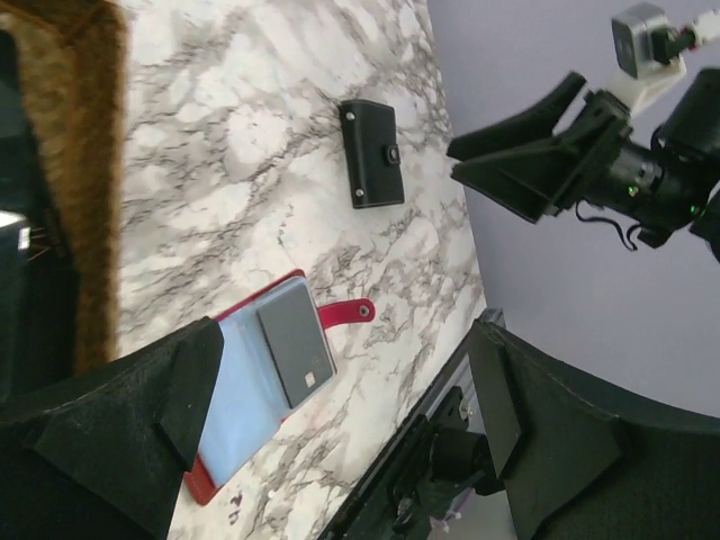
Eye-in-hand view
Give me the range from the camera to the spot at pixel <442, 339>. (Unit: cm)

59.4

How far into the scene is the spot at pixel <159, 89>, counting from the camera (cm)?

27.9

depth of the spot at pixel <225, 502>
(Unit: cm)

30.6

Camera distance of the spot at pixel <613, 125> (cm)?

30.5

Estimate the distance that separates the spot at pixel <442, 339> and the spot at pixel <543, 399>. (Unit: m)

0.512

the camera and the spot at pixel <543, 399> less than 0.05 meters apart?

No

